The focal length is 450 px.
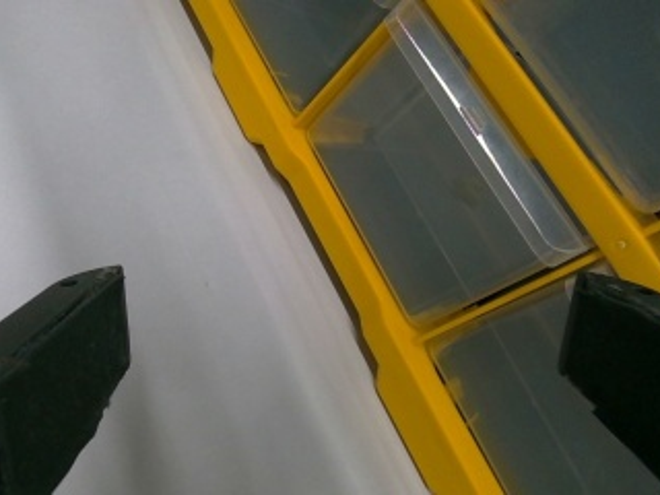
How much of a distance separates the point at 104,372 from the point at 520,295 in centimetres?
14.6

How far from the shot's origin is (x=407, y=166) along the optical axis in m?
0.197

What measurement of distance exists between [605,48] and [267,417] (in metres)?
0.170

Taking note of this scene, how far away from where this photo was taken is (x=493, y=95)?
0.555 ft

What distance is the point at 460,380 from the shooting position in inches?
7.75

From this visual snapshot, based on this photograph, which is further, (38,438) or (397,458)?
(397,458)

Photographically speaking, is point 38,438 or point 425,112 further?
point 425,112

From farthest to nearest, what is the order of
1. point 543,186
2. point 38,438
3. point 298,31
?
point 298,31
point 543,186
point 38,438

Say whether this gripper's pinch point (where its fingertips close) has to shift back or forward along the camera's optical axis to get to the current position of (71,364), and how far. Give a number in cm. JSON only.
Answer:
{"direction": "back", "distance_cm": 4.7}

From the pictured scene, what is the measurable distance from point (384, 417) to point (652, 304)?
14.4 cm

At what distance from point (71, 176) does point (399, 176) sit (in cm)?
13.3

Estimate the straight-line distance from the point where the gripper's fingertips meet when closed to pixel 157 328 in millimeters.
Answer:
77

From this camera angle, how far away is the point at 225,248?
0.628 ft

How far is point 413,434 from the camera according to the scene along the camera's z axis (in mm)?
198

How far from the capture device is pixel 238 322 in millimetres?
176

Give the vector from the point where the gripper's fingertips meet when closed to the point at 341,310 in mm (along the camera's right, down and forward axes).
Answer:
(4, 24, 107)

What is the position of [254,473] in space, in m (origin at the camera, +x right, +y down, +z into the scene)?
(-0.026, 0.077, 0.150)

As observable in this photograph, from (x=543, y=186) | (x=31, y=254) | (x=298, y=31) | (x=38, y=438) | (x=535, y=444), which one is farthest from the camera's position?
(x=298, y=31)

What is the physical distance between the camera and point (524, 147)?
0.542ft

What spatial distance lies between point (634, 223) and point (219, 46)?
0.209 meters

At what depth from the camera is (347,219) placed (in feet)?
0.720

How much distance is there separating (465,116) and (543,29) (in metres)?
0.037

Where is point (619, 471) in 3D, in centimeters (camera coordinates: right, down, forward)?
(10.1, 7.8, 16.3)

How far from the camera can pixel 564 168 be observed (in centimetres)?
15.6

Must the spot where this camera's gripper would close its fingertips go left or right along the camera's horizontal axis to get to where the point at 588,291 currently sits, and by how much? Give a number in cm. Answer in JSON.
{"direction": "right", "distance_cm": 4.7}

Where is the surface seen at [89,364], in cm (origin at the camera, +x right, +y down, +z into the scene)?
(-4.0, 1.9, 7.1)
